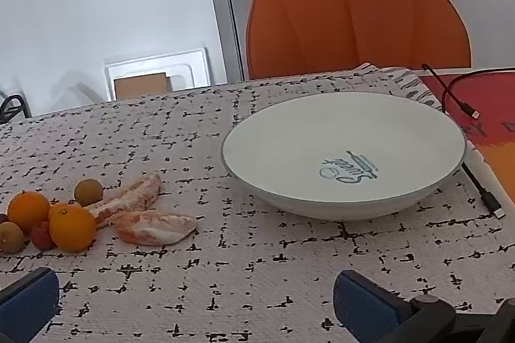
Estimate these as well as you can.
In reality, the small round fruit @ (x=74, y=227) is 38mm wide.
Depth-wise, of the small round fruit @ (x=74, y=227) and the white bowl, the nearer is the small round fruit.
